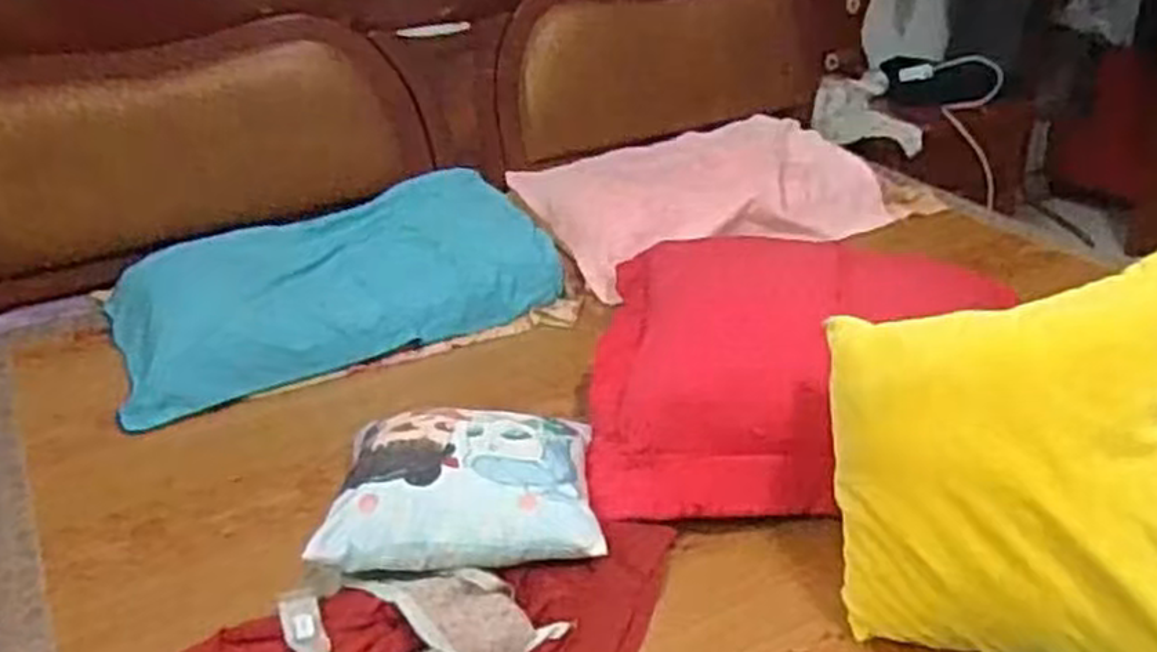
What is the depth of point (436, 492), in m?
1.07
